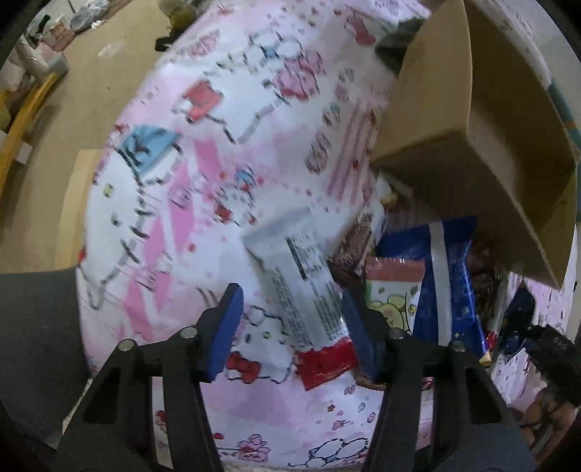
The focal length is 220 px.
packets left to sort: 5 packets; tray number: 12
Q: The point at x=446, y=279 is how far from the pink cartoon-print sheet at x=203, y=152, in cm? Return JSON.
A: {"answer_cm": 17.1}
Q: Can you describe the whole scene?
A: A white sheet with pink, red and blue cartoon prints covers a surface, and several colourful packets lie on it. A brown cardboard box stands nearby, and dark gripper fingers reach in from the bottom of the view.
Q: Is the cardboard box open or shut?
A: The cardboard box is open.
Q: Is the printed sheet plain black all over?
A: No, it is white with colourful cartoon prints.
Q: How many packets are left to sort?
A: 5 packets
Q: Tell me how far into the scene pixel x=100, y=258 sits, measured from the camera. Give it in cm. Return JSON.
A: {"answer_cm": 11.0}
